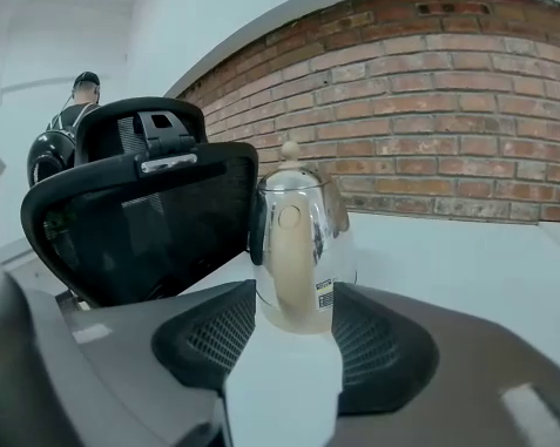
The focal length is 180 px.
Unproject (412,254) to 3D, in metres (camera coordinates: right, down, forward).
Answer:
(0.284, 0.075, 0.330)

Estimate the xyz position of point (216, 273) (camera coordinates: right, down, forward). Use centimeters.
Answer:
(-14.1, 11.4, 39.1)

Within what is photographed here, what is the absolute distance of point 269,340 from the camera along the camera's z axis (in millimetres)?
241

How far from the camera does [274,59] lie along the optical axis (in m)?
0.516

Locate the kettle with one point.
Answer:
(296, 244)

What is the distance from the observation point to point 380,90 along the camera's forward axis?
0.376 m

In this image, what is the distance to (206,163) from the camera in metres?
0.322

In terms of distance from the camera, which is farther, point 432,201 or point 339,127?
point 339,127

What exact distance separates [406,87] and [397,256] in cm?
45.4

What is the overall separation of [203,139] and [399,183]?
1.878 ft

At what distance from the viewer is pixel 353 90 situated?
0.419 m

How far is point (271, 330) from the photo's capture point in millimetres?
256

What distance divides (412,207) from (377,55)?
1.552ft

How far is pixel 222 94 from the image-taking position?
745mm

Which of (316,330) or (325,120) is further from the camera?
(325,120)

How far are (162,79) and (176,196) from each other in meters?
1.096

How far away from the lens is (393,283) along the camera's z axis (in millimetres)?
280

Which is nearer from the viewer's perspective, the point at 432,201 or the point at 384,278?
the point at 384,278
